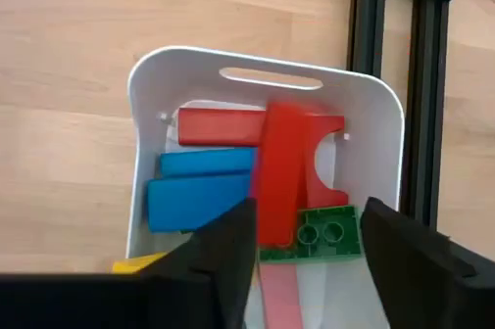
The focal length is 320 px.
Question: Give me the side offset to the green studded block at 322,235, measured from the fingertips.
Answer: right 1.4 cm

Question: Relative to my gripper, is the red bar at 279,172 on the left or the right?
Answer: left

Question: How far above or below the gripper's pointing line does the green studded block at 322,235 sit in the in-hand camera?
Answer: down 6.0 cm

